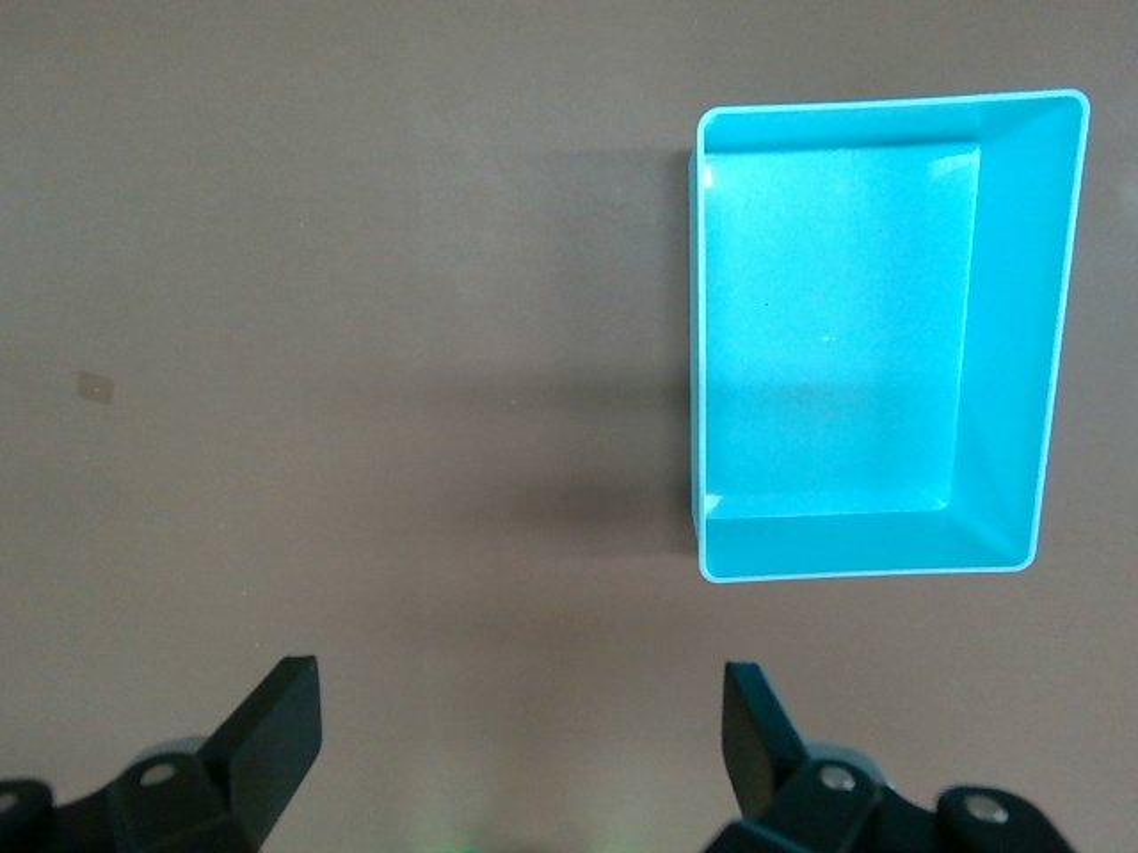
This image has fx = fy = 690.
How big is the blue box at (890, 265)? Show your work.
Actual size ≈ 32.3 cm
Edges: (889, 101), (893, 572)
Size in pixels = sqrt((893 - 889)^2 + (572 - 101)^2) = 471 px
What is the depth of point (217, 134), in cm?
53.1
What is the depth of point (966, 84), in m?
0.52
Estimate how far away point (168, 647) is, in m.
0.63
